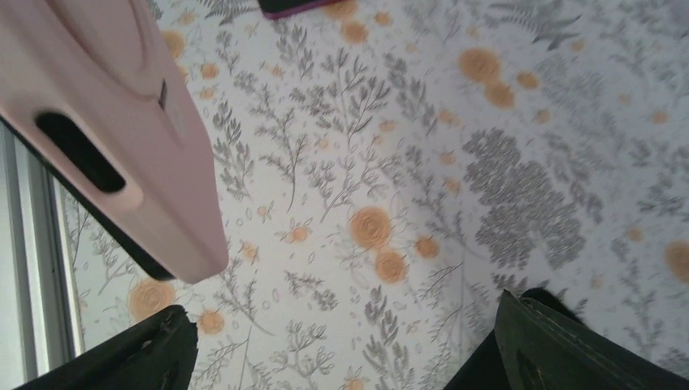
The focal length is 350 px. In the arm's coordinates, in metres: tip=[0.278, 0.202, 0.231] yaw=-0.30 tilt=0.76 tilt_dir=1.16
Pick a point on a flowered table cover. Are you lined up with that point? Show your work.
Flowered table cover: at (451, 134)
Going straight down, the gripper lands at: (330, 312)
Gap right in the image ~ 0.122 m
Gap up in the image ~ 0.175 m
Image right, in the arm's axes = (cos(yaw), sin(yaw)) = (cos(-0.30), sin(-0.30)) = (0.955, -0.296)
Image up, in the arm's axes = (-sin(yaw), cos(yaw)) = (0.296, 0.955)
Move = gap right * image right + gap up * image up = 0.122 * (0.955, -0.296) + 0.175 * (0.296, 0.955) = (0.168, 0.131) m
New position = tip + move = (0.278, 0.202) + (0.168, 0.131) = (0.446, 0.333) m
Length of the move = sqrt(0.168**2 + 0.131**2) = 0.213 m
Lined up (within 0.02 m)? 0.213 >= 0.02, so no
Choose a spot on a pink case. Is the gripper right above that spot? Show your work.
Pink case: at (87, 64)
Going straight down, the gripper lands at: (330, 312)
Gap right in the image ~ -0.052 m
Gap up in the image ~ 0.047 m
Image right, in the arm's axes = (cos(yaw), sin(yaw)) = (cos(-0.30), sin(-0.30)) = (0.955, -0.296)
Image up, in the arm's axes = (-sin(yaw), cos(yaw)) = (0.296, 0.955)
Move = gap right * image right + gap up * image up = -0.052 * (0.955, -0.296) + 0.047 * (0.296, 0.955) = (-0.036, 0.060) m
New position = tip + move = (0.278, 0.202) + (-0.036, 0.060) = (0.242, 0.262) m
Length of the move = sqrt((-0.036)**2 + 0.060**2) = 0.070 m
Lined up (within 0.02 m)? 0.070 >= 0.02, so no
